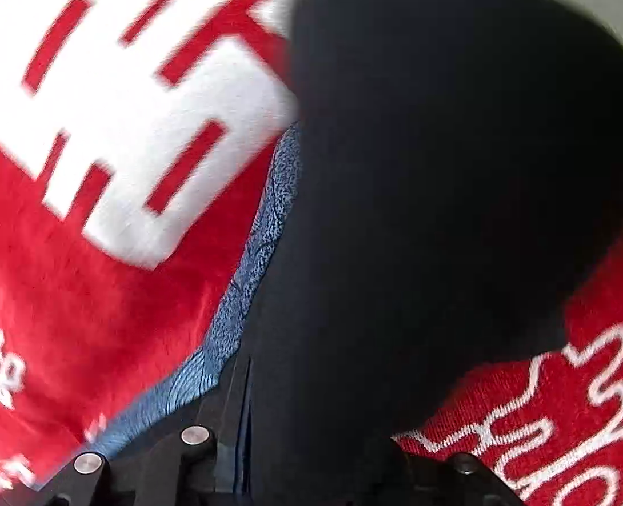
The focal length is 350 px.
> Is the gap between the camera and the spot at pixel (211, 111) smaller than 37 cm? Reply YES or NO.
YES
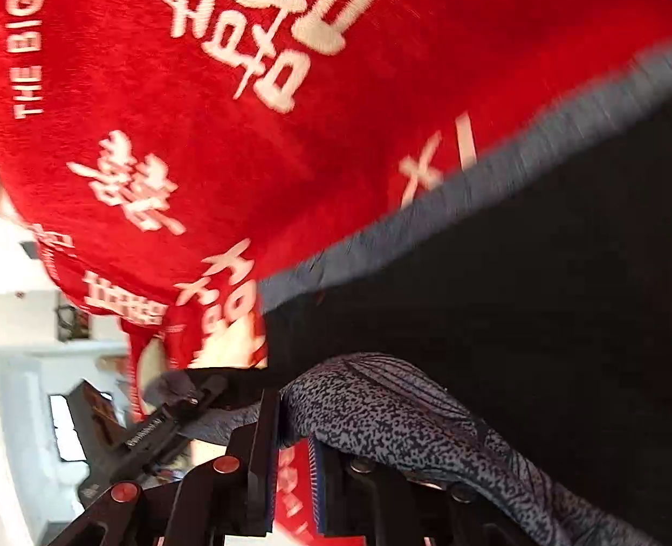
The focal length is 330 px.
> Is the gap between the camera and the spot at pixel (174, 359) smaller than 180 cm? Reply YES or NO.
YES
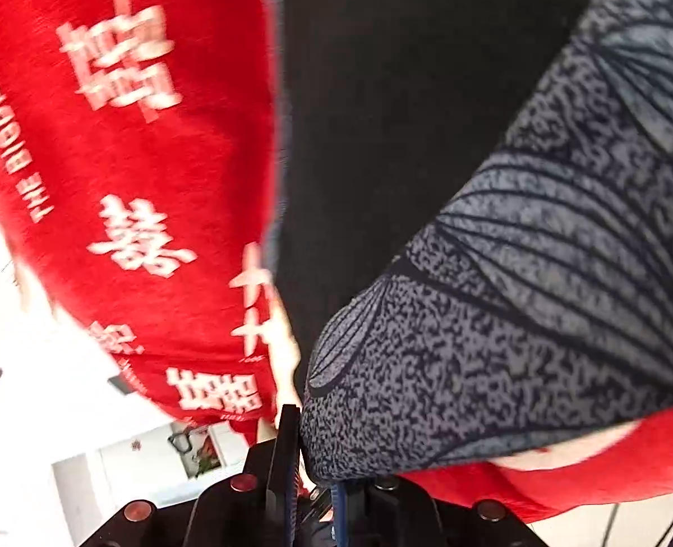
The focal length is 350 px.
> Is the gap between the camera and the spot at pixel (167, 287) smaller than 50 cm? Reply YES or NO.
NO
